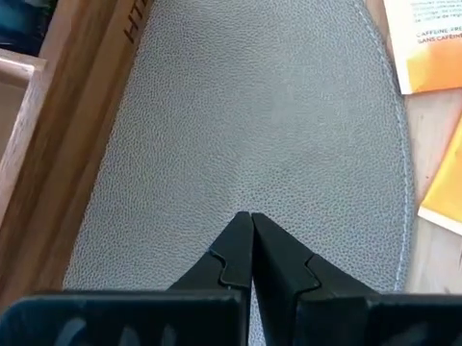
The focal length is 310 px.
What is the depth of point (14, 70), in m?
0.12
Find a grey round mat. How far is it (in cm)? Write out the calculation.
Pixel: (253, 114)
Endpoints: (109, 143), (408, 145)
Size in pixels = √((408 - 109)² + (145 - 143)²) = 299 px
True size ≈ 14.2 cm
Distance = focal length · true size / size in pixels = 310 · 14.2 / 299 = 14.7 cm
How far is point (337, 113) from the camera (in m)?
0.14
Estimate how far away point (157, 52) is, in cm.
16.0
